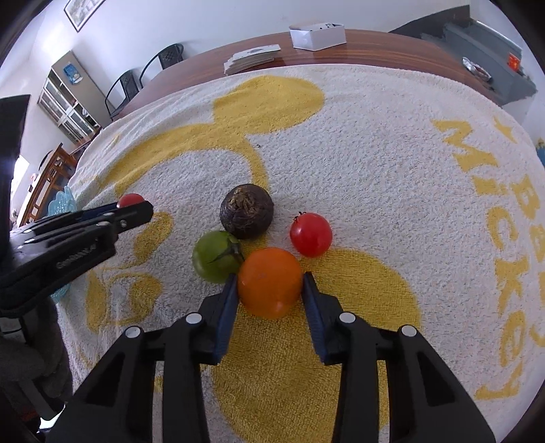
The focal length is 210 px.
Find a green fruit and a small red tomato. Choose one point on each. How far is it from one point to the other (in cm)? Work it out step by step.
Green fruit: at (216, 257), depth ≈ 12.0 cm
Small red tomato: at (311, 234), depth ≈ 12.0 cm
Difference in the image plane ≈ 5.7 cm
Depth difference = 12.0 - 12.0 = 0.0 cm
Total distance = √(difference in the image plane² + depth difference²) = √(5.7² + 0.0²) = 5.7 cm
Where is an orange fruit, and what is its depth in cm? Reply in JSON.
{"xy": [271, 274], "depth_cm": 10.6}
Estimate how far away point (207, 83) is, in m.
0.309
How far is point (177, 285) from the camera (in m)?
0.147
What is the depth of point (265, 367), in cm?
10.6
